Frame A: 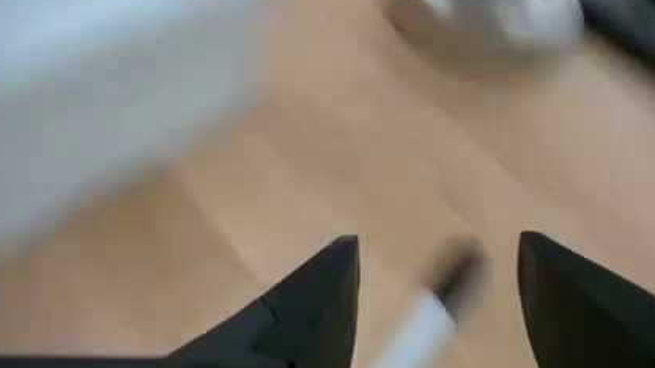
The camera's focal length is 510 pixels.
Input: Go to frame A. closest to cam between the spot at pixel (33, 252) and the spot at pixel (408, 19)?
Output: The spot at pixel (33, 252)
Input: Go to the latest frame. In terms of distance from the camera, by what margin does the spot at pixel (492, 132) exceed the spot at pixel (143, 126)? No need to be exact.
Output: Roughly 74 mm
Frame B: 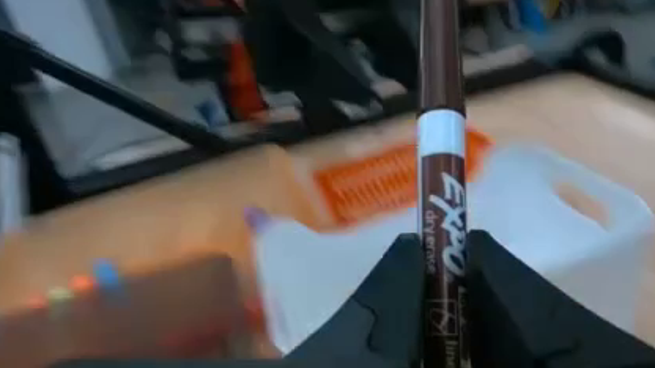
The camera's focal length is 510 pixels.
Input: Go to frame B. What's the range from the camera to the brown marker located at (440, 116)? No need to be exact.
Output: Roughly 103 mm
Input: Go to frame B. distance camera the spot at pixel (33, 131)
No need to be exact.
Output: Roughly 647 mm
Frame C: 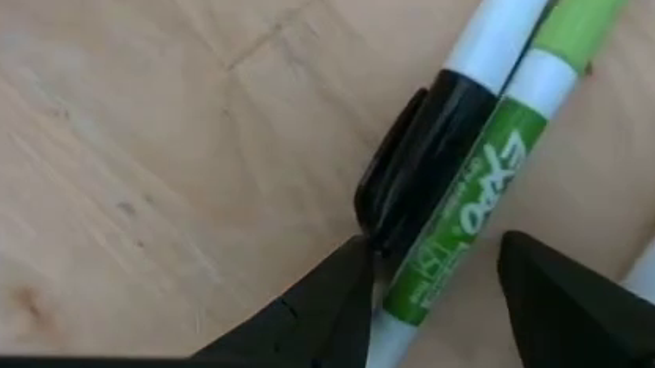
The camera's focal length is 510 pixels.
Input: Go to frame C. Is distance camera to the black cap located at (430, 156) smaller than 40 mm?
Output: No
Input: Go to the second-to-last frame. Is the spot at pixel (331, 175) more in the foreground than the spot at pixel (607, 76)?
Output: Yes
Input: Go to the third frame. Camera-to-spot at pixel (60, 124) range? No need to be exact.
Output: Roughly 102 mm
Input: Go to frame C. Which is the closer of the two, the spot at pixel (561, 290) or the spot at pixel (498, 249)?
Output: The spot at pixel (561, 290)
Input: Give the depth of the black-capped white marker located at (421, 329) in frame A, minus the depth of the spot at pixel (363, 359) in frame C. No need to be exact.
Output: 126 mm
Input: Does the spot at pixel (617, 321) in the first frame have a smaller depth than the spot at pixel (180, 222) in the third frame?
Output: Yes
